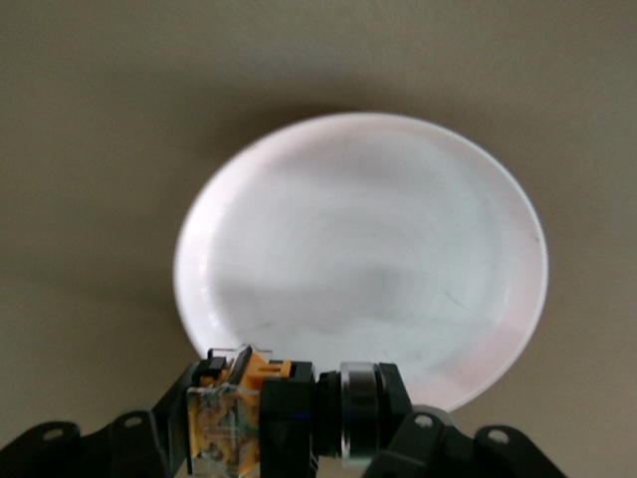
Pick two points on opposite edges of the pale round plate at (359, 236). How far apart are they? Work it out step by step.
Real span ≈ 17.2 cm
Edge pixels: (189, 211), (545, 289)
Apparent span = sqrt((545 - 189)^2 + (289 - 211)^2) = 364 px
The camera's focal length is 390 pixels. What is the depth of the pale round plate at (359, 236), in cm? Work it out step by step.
Depth = focal length * real span / apparent span = 390 * 17.2 / 364 = 18.4 cm
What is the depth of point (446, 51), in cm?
16.1
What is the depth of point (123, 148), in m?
0.184
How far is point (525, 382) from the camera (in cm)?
23.2
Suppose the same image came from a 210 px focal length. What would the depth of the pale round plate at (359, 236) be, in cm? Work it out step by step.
Depth = focal length * real span / apparent span = 210 * 17.2 / 364 = 9.9 cm
